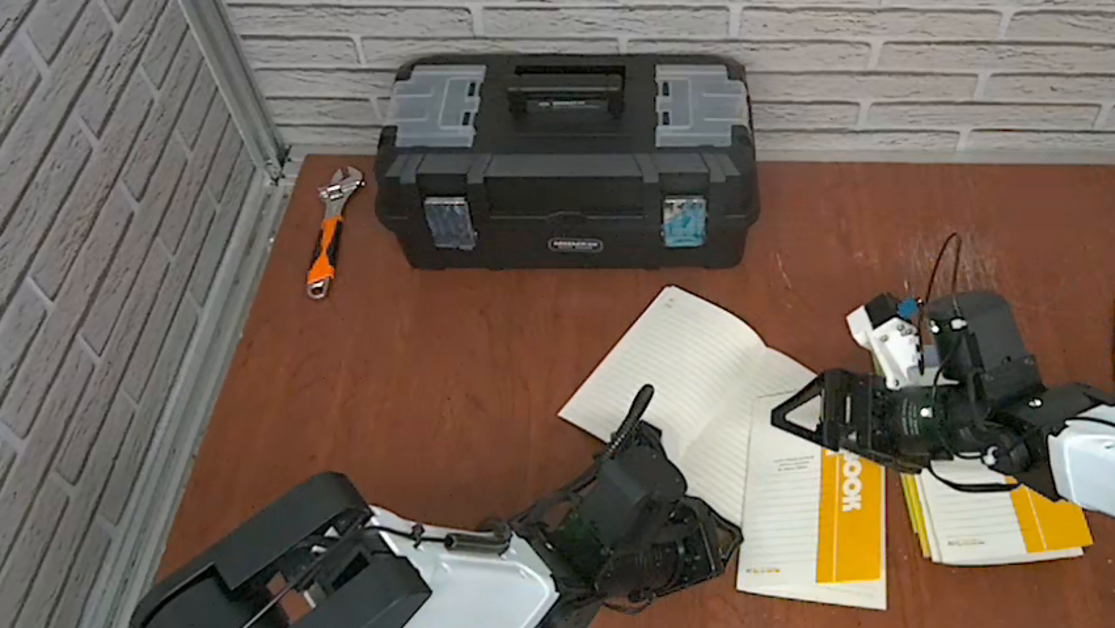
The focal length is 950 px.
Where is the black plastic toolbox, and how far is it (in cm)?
(485, 160), 98.0 cm
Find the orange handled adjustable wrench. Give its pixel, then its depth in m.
(324, 257), 1.109 m
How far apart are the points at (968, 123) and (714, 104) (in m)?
0.394
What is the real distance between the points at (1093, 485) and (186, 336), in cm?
95.6
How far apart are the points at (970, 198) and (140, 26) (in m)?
0.959
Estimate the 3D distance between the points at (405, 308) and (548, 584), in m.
0.525
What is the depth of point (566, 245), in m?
1.062
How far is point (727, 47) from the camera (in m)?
1.148
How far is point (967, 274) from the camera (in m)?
1.114
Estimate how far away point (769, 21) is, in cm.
111.4
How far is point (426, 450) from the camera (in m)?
0.968
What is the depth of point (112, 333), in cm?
92.9
